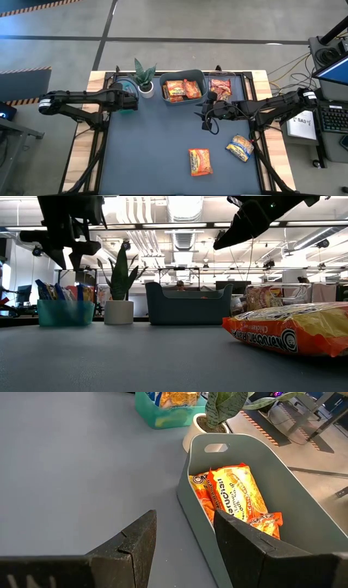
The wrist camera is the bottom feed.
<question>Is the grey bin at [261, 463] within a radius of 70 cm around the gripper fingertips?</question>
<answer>Yes</answer>
